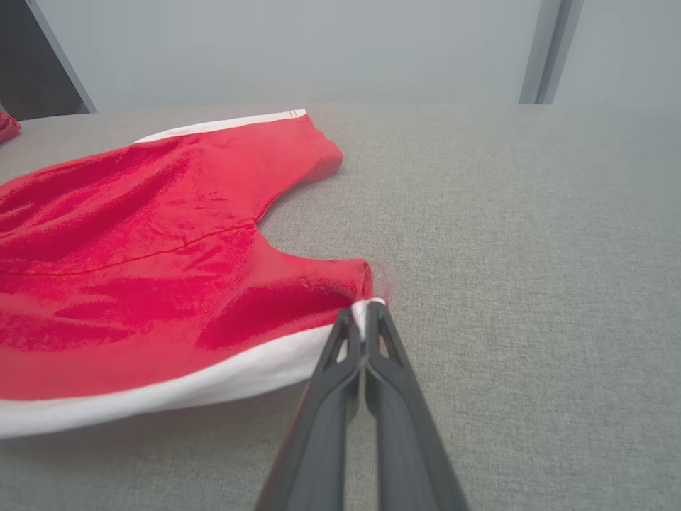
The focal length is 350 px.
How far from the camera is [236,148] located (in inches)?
13.18

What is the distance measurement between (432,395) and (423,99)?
655 mm

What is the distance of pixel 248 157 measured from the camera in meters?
0.323

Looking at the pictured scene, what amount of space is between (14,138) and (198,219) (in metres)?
0.392

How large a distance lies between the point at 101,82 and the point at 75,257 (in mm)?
755

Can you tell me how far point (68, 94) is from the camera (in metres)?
1.510

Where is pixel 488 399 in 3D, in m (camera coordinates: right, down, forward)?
(0.071, 0.069, 0.159)

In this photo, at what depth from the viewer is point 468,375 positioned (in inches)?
6.59

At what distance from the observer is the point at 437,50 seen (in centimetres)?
63.7

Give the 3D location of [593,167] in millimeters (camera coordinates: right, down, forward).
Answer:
(210, -73, 283)

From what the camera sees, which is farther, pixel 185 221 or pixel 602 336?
pixel 185 221

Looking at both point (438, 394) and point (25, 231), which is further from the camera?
point (25, 231)

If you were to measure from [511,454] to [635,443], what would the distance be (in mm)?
56

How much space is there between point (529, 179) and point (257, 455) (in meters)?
0.271

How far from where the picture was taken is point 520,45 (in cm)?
60.4

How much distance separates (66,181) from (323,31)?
0.528 m

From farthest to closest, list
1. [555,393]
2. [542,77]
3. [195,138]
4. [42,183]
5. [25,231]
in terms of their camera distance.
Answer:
[542,77] → [195,138] → [42,183] → [25,231] → [555,393]

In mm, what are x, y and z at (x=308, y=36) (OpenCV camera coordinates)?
(-57, -396, 665)

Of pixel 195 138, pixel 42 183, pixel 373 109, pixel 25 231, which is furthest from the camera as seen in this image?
pixel 373 109

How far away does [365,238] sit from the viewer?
0.242 metres

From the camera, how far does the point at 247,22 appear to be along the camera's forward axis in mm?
671

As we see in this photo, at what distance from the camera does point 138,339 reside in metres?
0.199

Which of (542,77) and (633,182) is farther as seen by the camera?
(542,77)
